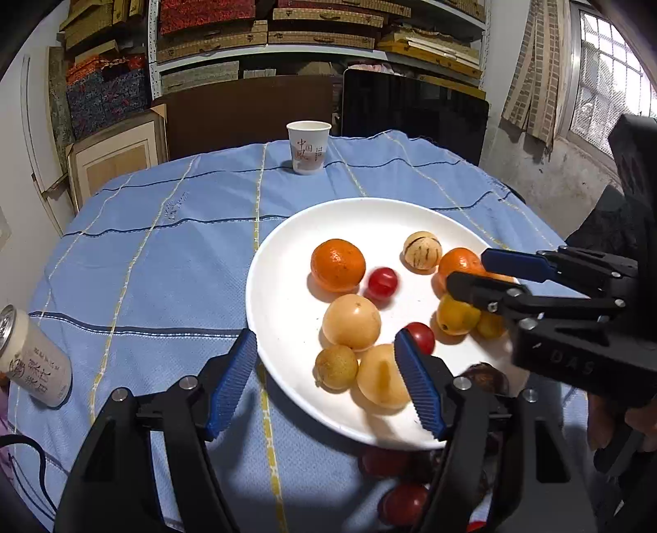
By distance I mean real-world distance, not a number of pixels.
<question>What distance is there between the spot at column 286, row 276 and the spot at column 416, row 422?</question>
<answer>0.153 metres.</answer>
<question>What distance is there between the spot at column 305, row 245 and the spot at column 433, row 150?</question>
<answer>0.500 metres.</answer>
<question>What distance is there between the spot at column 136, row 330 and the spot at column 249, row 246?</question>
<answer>0.150 metres.</answer>
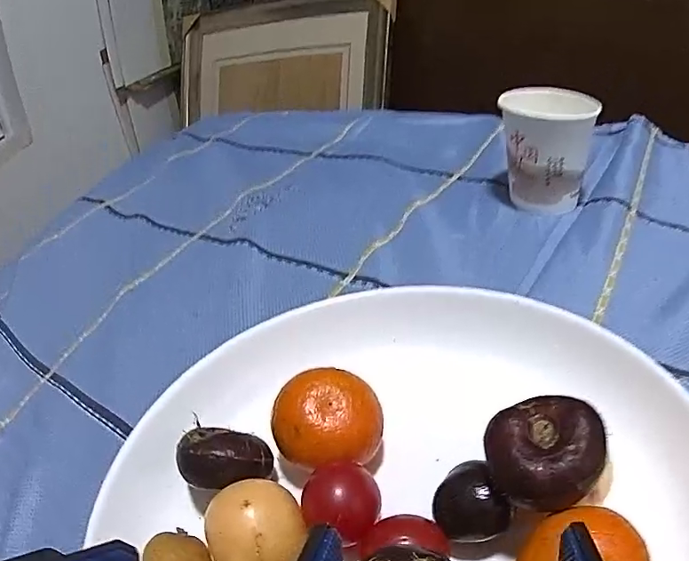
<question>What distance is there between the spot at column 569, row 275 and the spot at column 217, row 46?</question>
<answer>1.383 metres.</answer>
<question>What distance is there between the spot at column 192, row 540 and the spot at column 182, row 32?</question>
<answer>1.617 metres.</answer>
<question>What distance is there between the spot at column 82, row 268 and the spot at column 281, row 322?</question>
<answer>0.259 metres.</answer>
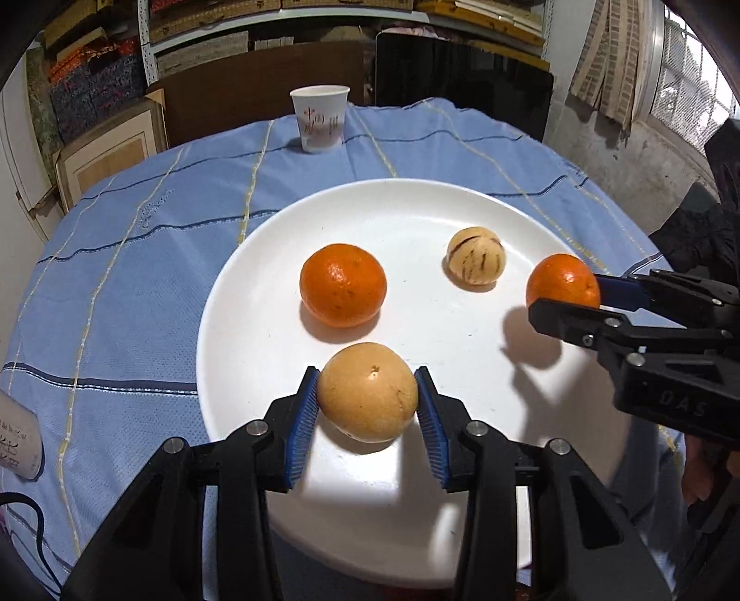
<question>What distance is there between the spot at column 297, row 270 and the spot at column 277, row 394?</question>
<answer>0.080 metres.</answer>
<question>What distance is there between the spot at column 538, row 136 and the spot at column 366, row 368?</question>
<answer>1.773 metres.</answer>
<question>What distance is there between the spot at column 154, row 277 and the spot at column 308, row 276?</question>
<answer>0.158 metres.</answer>
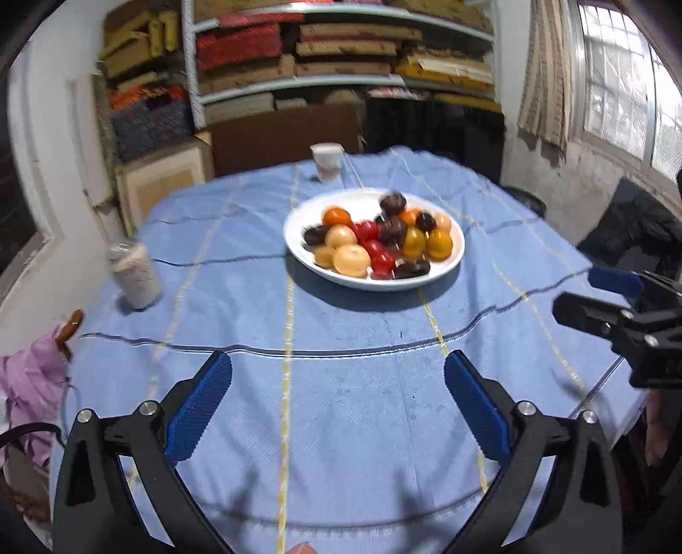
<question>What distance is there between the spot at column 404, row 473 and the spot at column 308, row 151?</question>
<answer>1.457 metres.</answer>
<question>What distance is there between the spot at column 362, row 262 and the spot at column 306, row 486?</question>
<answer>0.236 metres.</answer>
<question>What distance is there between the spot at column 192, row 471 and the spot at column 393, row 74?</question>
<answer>1.735 metres.</answer>
